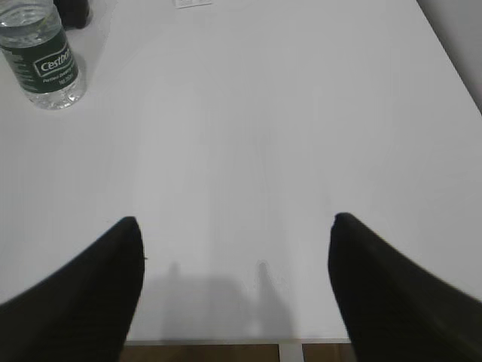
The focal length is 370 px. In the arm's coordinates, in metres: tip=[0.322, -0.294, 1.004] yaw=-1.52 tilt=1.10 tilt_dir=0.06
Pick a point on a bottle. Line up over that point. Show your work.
Bottle: pixel (34, 44)
Where the gripper would land: (243, 360)
Error right in the image ≈ -0.172 m
Error up in the image ≈ 0.228 m
Image right, in the arm's axes = (cos(yaw), sin(yaw)) = (cos(-1.52), sin(-1.52)) = (0.051, -0.999)
Image up, in the arm's axes = (-sin(yaw), cos(yaw)) = (0.999, 0.051)
Move = error right × image right + error up × image up = -0.172 × (0.051, -0.999) + 0.228 × (0.999, 0.051) = (0.219, 0.183) m
New position = tip + move = (0.322, -0.294) + (0.219, 0.183) = (0.541, -0.111) m
Distance to move = √(0.219² + 0.183²) = 0.285 m
Lined up before the move (within 0.02 m)? 0.285 ≥ 0.02, so no
